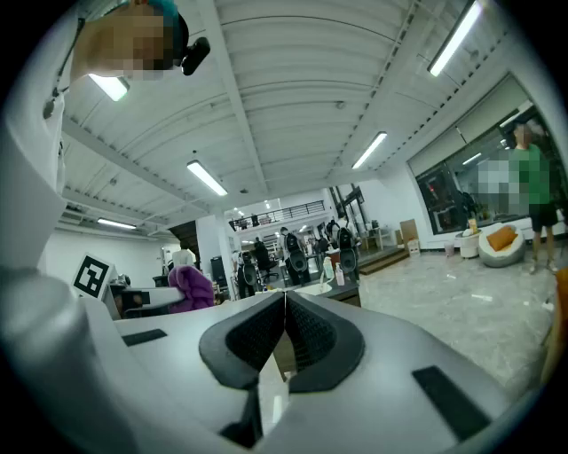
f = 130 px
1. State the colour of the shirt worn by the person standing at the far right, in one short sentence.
The shirt is green.
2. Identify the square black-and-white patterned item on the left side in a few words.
A fiducial marker
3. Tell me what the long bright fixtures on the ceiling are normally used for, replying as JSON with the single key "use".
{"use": "lighting the room"}
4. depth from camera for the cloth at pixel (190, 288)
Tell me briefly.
Maybe 18 cm.
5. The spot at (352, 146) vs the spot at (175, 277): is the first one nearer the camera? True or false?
False
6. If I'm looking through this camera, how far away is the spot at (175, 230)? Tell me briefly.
About 402 cm.
